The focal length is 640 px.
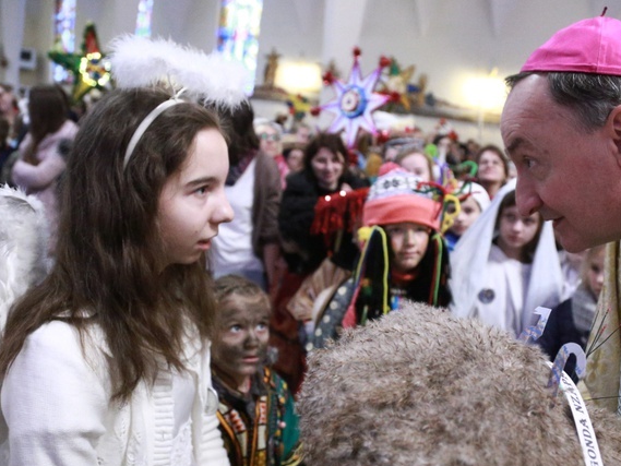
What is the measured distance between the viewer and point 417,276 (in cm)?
325

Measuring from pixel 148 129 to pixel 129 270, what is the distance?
1.12 ft

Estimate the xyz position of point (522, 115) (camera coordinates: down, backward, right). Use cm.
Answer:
(-24, -128, 43)

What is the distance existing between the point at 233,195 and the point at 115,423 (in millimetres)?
2664

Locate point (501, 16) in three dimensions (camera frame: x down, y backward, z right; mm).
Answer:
(-3068, -8962, 2712)

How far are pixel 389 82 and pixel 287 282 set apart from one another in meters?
12.4

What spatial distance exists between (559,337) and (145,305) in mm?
1992

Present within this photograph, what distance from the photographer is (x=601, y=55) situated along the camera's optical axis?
4.14ft

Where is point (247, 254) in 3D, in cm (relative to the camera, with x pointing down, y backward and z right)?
(14, -415, -41)

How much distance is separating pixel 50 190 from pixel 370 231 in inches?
82.5

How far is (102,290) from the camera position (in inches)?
59.3

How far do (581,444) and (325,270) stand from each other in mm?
3211

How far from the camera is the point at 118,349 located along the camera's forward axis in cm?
145

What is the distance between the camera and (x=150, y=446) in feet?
5.03

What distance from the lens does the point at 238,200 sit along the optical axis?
4.05 metres

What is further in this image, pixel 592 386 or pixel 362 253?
pixel 362 253

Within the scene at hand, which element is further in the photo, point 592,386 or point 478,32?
point 478,32

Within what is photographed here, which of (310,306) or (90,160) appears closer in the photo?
(90,160)

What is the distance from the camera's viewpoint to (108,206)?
153cm

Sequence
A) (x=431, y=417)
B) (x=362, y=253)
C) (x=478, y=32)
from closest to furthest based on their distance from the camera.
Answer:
(x=431, y=417)
(x=362, y=253)
(x=478, y=32)

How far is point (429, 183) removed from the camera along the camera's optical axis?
3406 mm

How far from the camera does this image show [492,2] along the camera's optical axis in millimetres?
7620

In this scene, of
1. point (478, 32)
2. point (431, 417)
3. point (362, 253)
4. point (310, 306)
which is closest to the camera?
point (431, 417)
